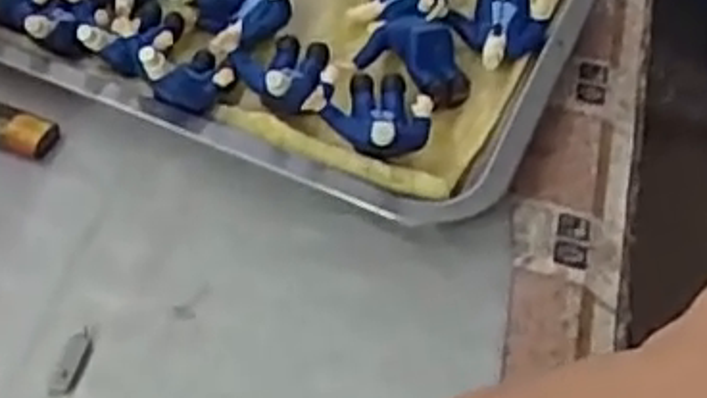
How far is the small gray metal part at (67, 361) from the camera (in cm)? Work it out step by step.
Endpoints: (87, 328), (56, 396)
Actual size ≈ 2.8 cm
Apparent size = sqrt((87 - 56)^2 + (396 - 328)^2) = 75 px
Focal length ≈ 1090 px
Depth = focal length * actual size / apparent size = 1090 * 2.8 / 75 = 40.7 cm
